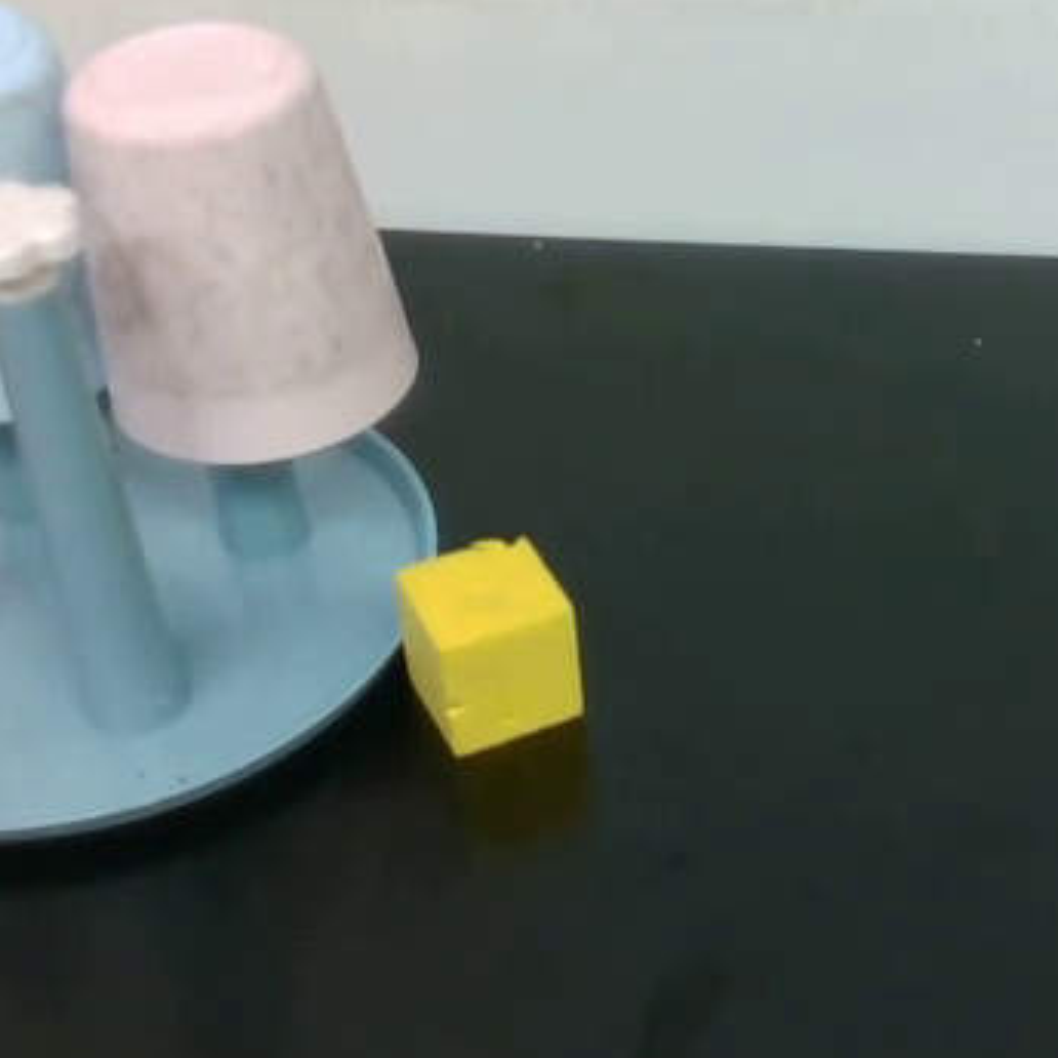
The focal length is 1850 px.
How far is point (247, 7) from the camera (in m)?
0.527
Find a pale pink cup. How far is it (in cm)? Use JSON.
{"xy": [250, 318], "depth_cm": 37.2}
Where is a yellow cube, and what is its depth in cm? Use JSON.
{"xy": [484, 616], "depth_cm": 38.4}
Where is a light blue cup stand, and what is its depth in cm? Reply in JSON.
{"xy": [87, 632], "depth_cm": 37.7}
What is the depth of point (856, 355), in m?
0.510
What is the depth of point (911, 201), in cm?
54.7
